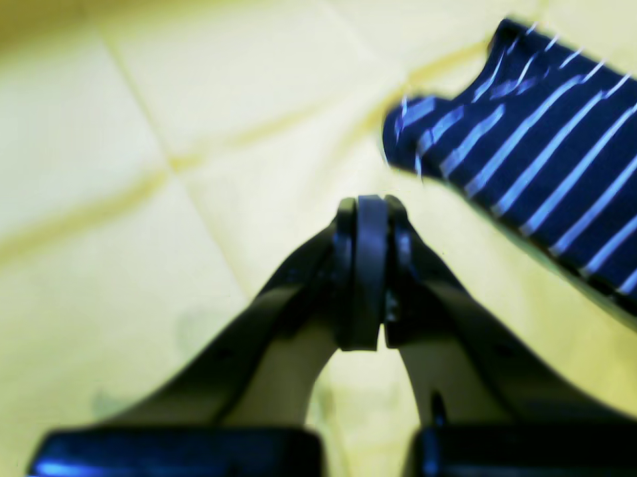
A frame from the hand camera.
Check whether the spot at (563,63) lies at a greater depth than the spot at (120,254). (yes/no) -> Yes
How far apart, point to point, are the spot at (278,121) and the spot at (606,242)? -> 0.295 m
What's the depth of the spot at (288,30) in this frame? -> 0.361 m
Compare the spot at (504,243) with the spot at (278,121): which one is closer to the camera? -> The spot at (504,243)
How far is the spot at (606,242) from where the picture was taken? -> 0.267 m
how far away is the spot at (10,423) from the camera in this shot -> 0.241 m
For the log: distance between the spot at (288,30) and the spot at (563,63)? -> 0.279 m
